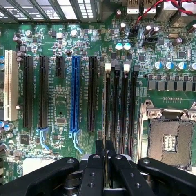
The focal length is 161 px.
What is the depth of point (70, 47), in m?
0.200
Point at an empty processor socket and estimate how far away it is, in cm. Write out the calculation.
Pixel: (171, 139)
Endpoints: (149, 140), (190, 143)
Size in the image = √((190 − 149)² + (143 − 140)²) = 41 px
Real size ≈ 4.9 cm
Depth = focal length × real size ÷ size in the image = 161 × 4.9 ÷ 41 = 19.2 cm
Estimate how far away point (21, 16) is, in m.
0.186
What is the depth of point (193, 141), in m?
0.191
